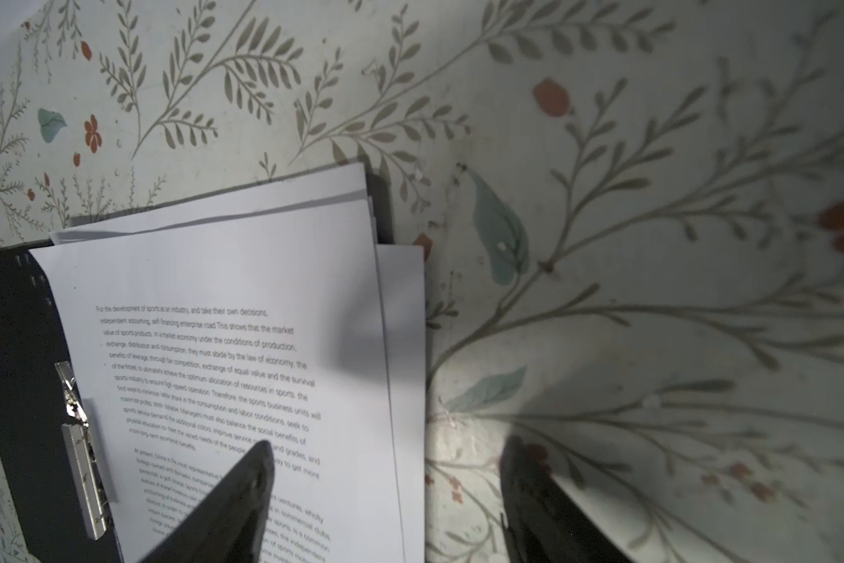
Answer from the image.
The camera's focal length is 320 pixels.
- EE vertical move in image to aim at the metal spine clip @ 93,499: down
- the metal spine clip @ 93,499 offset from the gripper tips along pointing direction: 6 cm
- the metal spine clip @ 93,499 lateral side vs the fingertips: left
